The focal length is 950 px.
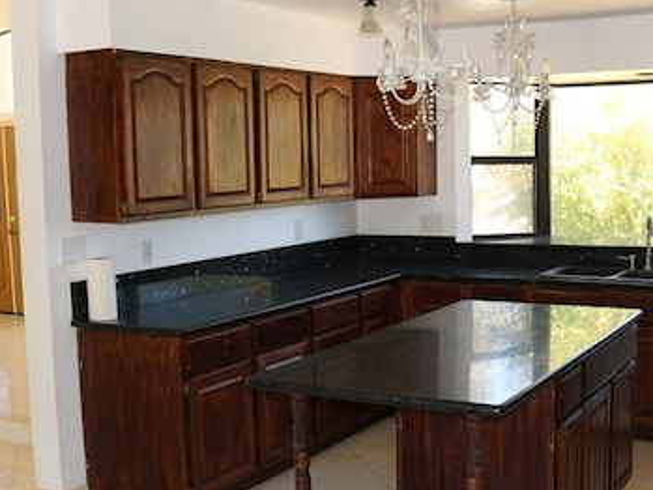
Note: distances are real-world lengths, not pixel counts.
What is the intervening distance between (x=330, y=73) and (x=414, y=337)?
8.08ft

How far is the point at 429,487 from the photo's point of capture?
3402 millimetres

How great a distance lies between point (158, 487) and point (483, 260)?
274cm

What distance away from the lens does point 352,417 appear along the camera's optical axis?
520 cm

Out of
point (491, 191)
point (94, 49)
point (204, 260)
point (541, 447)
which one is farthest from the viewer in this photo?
point (491, 191)

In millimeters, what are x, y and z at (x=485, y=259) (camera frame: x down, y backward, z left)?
(89, -5943, -994)

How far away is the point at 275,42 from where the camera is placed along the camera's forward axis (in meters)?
5.10

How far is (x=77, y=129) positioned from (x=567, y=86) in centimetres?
328

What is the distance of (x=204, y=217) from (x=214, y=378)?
1211 mm

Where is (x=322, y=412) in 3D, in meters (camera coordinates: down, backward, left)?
(0.88, -4.95, 0.02)

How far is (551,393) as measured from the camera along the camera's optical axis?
3169 mm

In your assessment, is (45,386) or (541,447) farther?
(45,386)

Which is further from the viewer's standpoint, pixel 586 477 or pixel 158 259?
pixel 158 259

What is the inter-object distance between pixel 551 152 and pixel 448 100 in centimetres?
78

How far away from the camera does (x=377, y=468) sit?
15.4 feet

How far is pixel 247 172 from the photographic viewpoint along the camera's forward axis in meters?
4.80

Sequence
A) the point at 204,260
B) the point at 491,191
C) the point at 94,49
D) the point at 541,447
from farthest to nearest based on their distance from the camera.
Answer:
the point at 491,191
the point at 204,260
the point at 94,49
the point at 541,447

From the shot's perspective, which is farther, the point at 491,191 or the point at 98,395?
the point at 491,191

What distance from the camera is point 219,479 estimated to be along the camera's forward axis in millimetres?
4142

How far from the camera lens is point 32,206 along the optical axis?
410 centimetres

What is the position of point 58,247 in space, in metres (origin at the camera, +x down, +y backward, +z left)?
(0.01, -4.13, 1.16)

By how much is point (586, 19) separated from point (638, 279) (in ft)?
5.04

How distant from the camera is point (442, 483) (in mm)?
3375
